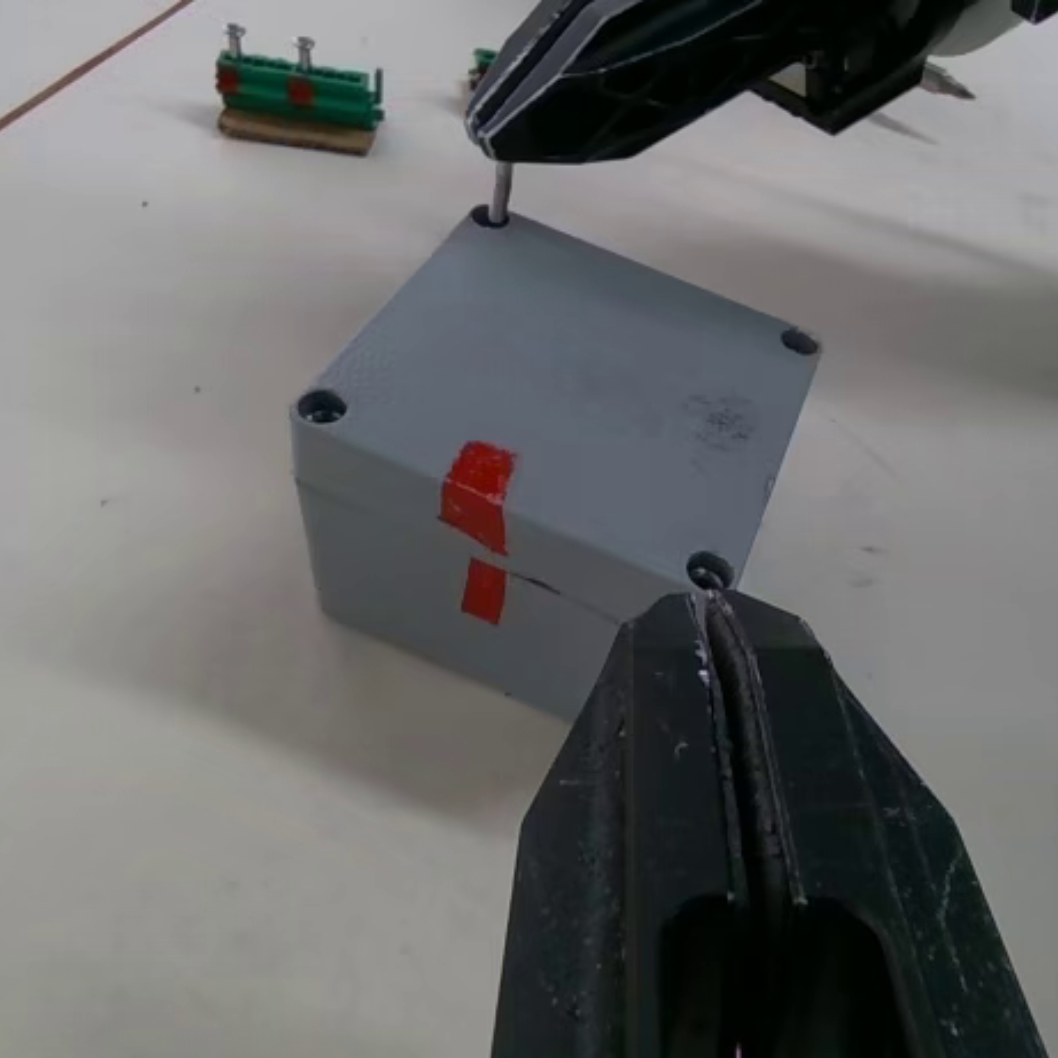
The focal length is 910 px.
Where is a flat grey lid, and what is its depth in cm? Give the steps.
Location: (570, 393)
Endpoints: (366, 330), (769, 491)
Size in the image = sqrt((769 - 366)^2 + (491 - 330)^2) = 434 px
Actual size ≈ 7.4 cm
Depth = focal length * actual size / size in the image = 910 * 7.4 / 434 = 15.5 cm
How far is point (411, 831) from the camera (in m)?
0.16
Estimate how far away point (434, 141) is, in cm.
28.8
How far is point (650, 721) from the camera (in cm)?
7.0
